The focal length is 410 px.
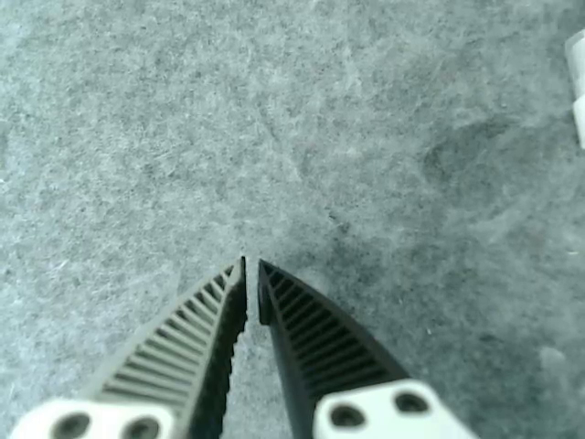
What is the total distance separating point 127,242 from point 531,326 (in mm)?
140

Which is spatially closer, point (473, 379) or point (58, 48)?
point (473, 379)

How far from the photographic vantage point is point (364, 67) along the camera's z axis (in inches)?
6.10

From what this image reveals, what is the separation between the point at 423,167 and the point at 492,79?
1.64 inches

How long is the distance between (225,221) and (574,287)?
0.387ft

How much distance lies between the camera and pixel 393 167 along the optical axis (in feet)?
0.480

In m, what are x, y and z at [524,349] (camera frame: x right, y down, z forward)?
(0.074, 0.040, 0.131)

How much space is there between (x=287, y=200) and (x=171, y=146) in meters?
0.050

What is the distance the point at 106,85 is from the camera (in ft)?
0.539

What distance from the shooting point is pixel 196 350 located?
9.3 cm

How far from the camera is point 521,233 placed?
13.8 cm

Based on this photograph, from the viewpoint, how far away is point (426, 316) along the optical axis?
13.5 cm

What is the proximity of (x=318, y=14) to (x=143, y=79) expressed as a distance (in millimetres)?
73

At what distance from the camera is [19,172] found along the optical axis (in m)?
0.161

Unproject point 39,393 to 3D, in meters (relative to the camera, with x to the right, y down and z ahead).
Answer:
(-0.087, 0.059, 0.143)

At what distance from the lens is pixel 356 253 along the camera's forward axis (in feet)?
0.464

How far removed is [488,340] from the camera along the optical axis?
132mm

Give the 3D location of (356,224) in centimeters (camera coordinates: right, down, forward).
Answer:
(2.3, 0.0, 14.3)

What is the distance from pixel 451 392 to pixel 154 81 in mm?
154
